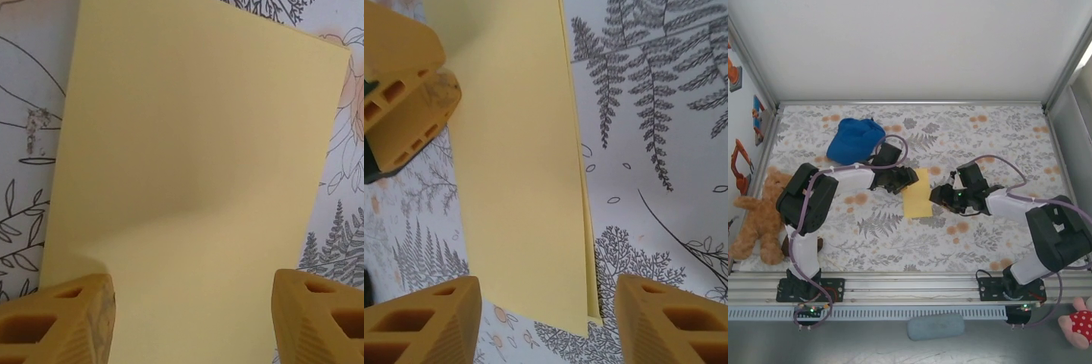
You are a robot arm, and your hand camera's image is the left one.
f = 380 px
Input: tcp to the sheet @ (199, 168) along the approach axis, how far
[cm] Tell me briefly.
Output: 2 centimetres forward.
